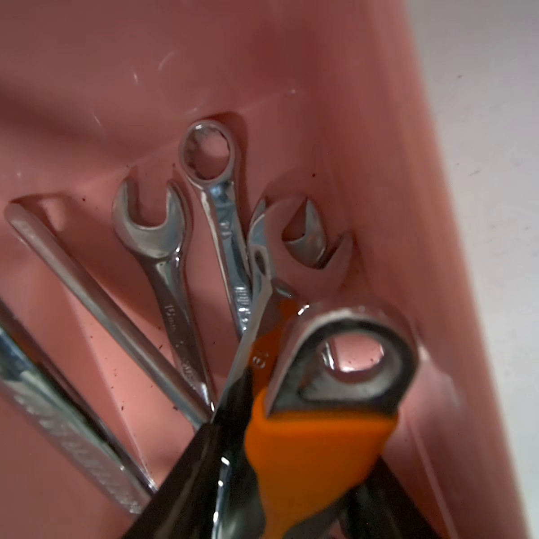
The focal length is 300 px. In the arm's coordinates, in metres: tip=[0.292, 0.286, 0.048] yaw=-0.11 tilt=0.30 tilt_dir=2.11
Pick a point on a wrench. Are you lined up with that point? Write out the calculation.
Wrench: at (318, 435)
Going straight down, the gripper lands at: (275, 441)
Offset right in the image ~ 0.013 m
Offset up in the image ~ 0.027 m
Image right, in the arm's axes = (cos(yaw), sin(yaw)) = (cos(-0.11), sin(-0.11)) = (0.994, -0.110)
Image up, in the arm's axes = (-sin(yaw), cos(yaw)) = (0.110, 0.994)
Move = offset right * image right + offset up * image up = 0.013 * (0.994, -0.110) + 0.027 * (0.110, 0.994) = (0.016, 0.025) m
Target = tip + move = (0.292, 0.286) + (0.016, 0.025) = (0.308, 0.311) m
Length of the move = sqrt(0.016**2 + 0.025**2) = 0.030 m
Lined up (within 0.02 m)? 0.030 >= 0.02, so no
